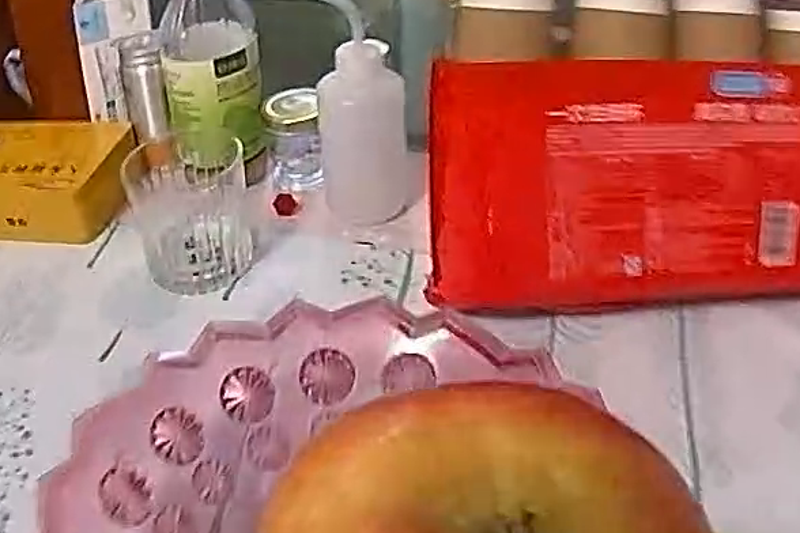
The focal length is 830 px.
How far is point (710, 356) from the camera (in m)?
0.517
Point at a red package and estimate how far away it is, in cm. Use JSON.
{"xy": [578, 181], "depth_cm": 47.6}
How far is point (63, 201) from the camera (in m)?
0.545
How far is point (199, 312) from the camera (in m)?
0.525
